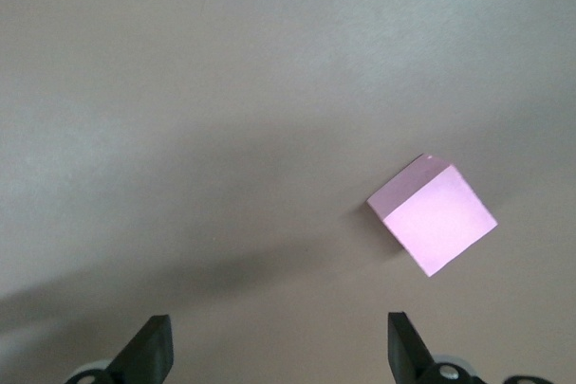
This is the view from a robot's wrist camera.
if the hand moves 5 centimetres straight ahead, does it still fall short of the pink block Yes
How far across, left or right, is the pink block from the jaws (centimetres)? Right by 10.1 centimetres
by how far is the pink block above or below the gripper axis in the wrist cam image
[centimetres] Up by 3.2 centimetres
